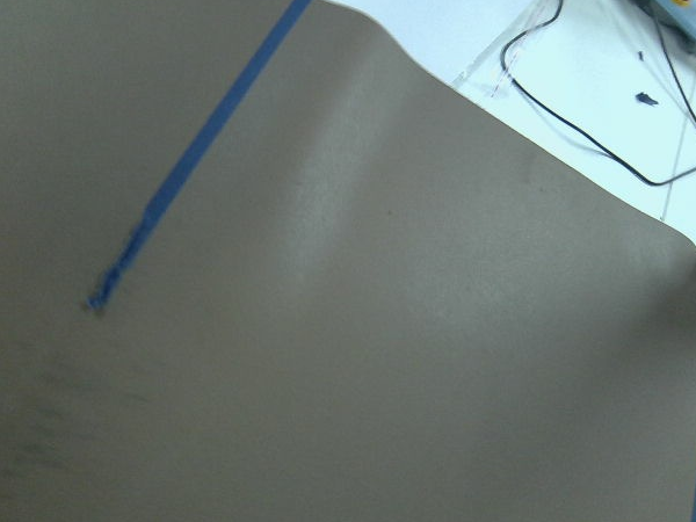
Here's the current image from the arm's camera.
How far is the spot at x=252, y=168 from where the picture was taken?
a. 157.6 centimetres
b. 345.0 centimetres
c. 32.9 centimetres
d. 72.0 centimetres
c
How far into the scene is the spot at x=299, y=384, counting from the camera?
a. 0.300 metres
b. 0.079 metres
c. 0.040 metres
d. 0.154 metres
a
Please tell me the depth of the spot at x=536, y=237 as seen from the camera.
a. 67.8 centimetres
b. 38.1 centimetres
b
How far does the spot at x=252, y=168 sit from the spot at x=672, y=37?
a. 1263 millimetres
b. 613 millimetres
b
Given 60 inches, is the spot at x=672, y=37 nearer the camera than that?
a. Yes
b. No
a
